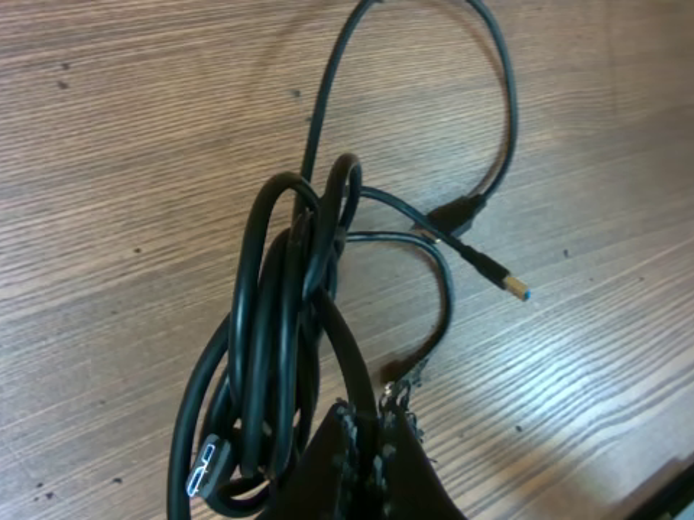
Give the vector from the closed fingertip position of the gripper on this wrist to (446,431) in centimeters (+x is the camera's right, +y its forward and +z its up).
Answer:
(6.5, 22.6, -8.5)

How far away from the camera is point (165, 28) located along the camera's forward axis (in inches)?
9.24

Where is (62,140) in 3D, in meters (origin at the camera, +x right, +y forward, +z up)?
(-0.131, 0.222, 0.055)

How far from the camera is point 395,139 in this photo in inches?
11.38

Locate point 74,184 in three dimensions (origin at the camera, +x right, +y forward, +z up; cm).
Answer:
(-12.8, 22.5, 3.6)

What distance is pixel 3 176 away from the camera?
214 mm

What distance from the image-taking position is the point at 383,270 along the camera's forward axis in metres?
0.29

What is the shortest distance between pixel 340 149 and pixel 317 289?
6.45 inches

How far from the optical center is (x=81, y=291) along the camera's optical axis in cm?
23.0

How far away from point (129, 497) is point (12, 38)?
22.6cm

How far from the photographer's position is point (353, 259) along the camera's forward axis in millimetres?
284

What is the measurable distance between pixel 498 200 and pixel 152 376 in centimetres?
24.3

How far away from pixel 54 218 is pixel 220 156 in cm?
8.2

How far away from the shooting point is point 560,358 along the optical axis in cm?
36.0

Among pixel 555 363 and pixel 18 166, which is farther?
pixel 555 363

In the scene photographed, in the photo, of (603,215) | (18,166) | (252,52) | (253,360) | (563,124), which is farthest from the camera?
(603,215)

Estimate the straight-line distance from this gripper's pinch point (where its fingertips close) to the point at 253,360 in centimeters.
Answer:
3.6

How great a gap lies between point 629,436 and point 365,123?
361mm

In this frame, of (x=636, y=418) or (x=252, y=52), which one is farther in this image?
(x=636, y=418)

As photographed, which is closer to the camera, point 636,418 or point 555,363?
point 555,363

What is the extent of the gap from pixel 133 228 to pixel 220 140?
0.205 ft

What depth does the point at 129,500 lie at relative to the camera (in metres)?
0.24

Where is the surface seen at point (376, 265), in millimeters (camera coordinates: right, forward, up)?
(19, 291, -3)

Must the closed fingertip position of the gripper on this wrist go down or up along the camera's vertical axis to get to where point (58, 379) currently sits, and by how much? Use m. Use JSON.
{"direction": "down", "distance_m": 0.023}

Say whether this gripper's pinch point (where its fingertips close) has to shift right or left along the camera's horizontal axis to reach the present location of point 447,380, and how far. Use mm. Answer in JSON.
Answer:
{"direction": "right", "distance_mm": 65}

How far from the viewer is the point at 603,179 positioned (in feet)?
1.19

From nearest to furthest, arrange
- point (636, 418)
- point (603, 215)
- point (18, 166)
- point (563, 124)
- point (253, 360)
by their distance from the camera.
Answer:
point (253, 360) → point (18, 166) → point (563, 124) → point (603, 215) → point (636, 418)
